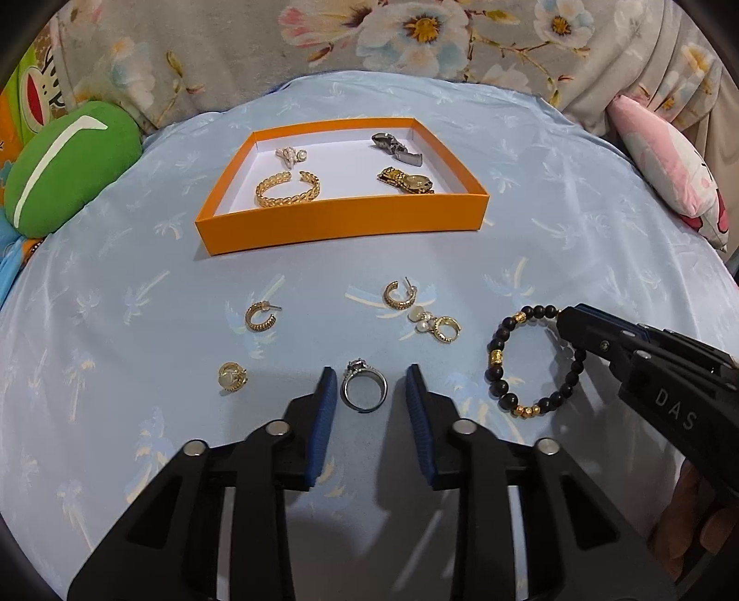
[request] Which has the larger distance to the camera, the pearl-and-gold earring at <433, 325> or the gold cuff at <287, 189>?
[reply] The gold cuff is more distant.
[request] Find the depth of the silver watch at <397, 148>.
[reply] Approximately 280 millimetres.
[request] Is the distance from the camera to point <402, 331> smaller than the distance from the camera to the stone at <364, 392>? Reply YES or NO.
[reply] NO.
[request] what depth is the gold watch at <409, 180> at
[reply] Its depth is about 226 millimetres.
[request] For this image, determine the depth of point <440, 389>.
[reply] About 127 millimetres.
[request] Less than 400 millimetres from the camera: is that where the orange tray at <341, 222> is? Reply YES or NO.
[reply] YES.
